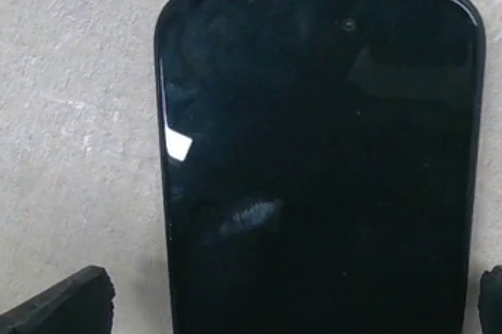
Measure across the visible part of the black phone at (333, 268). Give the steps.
Physical size ≈ 7.1 cm
Edges: (169, 268), (466, 268)
Size in the image = 466 − 169 = 297 px
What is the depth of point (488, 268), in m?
0.151
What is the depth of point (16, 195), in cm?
16.3
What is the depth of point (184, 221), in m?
0.150
